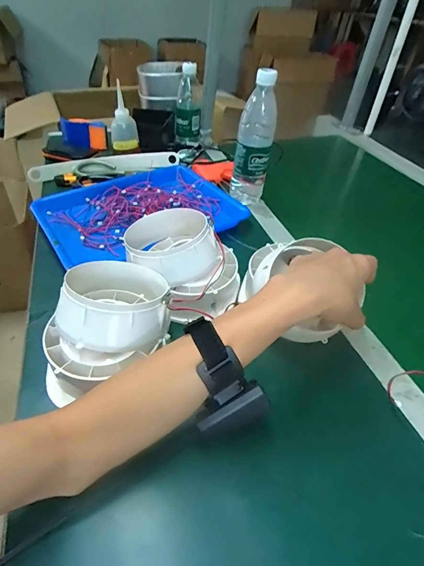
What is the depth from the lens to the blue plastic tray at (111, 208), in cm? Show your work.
Edges: (47, 238), (228, 194)
Physical size parallel to the image plane ≈ 34.4 cm
Size in the image = √((228 - 47)² + (238 - 194)²) = 186 px
Focal length ≈ 350 px
Depth = focal length × physical size / size in the image = 350 × 34.4 / 186 = 64.7 cm
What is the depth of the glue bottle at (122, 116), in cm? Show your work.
Edges: (117, 79), (126, 152)
Physical size parallel to the image plane ≈ 16.2 cm
Size in the image = √((126 - 117)² + (152 - 79)²) = 74 px
Depth = focal length × physical size / size in the image = 350 × 16.2 / 74 = 76.6 cm
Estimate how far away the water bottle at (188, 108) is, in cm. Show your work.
Edges: (190, 61), (187, 142)
Physical size parallel to the image plane ≈ 19.5 cm
Size in the image = √((190 - 187)² + (142 - 61)²) = 81 px
Depth = focal length × physical size / size in the image = 350 × 19.5 / 81 = 84.3 cm
